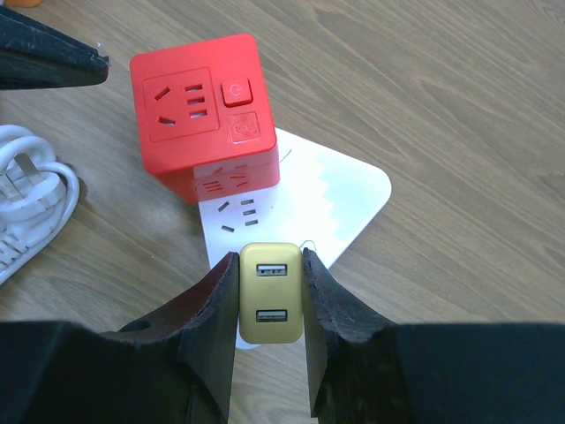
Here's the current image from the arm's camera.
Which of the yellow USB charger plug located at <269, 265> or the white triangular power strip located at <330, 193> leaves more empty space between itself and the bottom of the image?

the white triangular power strip

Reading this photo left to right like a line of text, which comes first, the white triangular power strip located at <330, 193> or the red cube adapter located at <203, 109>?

the red cube adapter

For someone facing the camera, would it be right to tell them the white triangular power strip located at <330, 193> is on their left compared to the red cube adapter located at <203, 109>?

yes

